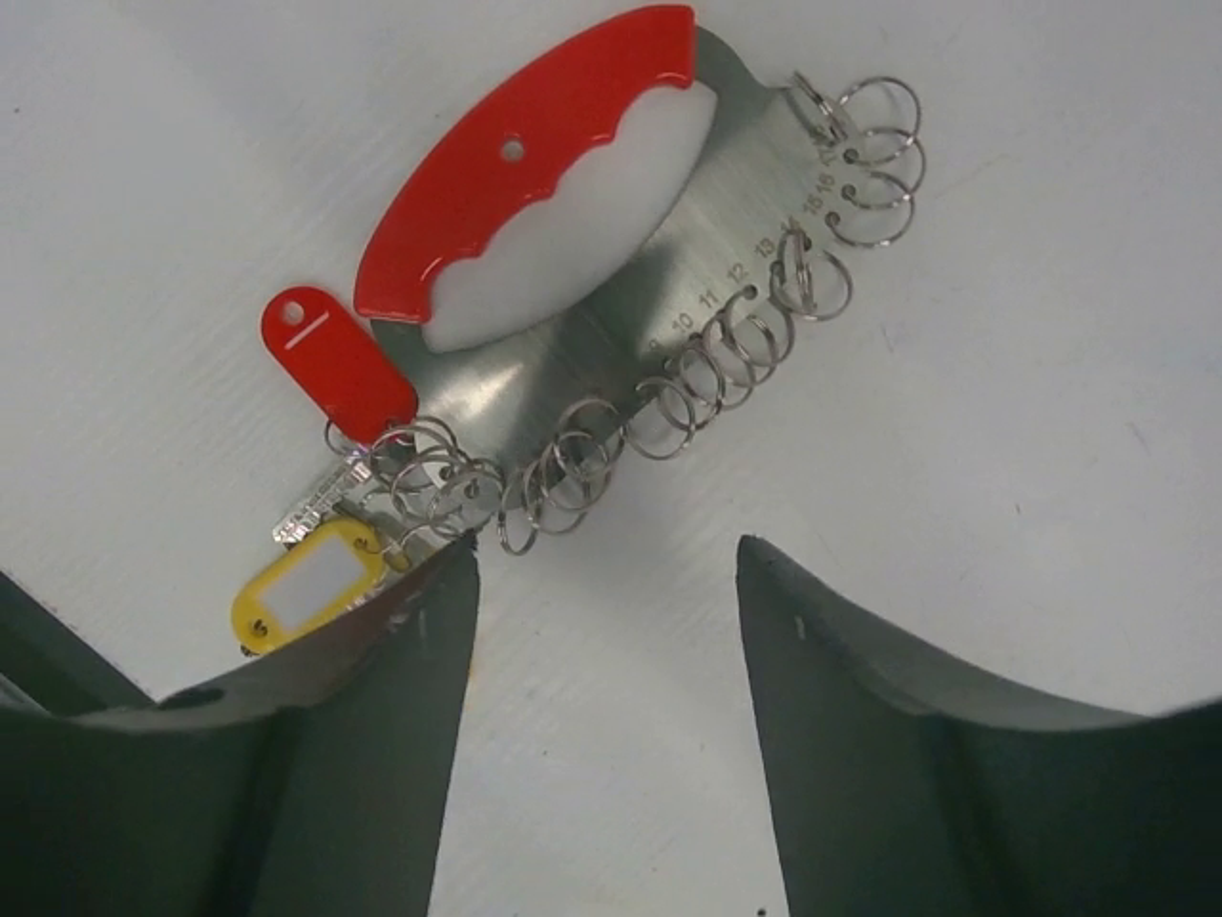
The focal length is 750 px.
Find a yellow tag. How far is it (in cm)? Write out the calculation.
Pixel: (306, 589)
Edges: (239, 640), (379, 536)
Size in the image = √((379 − 239)² + (640 − 536)²) = 174 px
Actual size ≈ 4.9 cm
Depth = focal length × actual size / size in the image = 750 × 4.9 / 174 = 21.1 cm
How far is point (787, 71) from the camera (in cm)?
20.0
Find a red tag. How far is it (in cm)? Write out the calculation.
Pixel: (335, 358)
Edges: (278, 294), (390, 427)
Size in the image = √((390 − 278)² + (427 − 294)²) = 174 px
Actual size ≈ 4.5 cm
Depth = focal length × actual size / size in the image = 750 × 4.5 / 174 = 19.4 cm
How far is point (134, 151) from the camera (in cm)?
18.9
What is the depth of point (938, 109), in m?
0.20
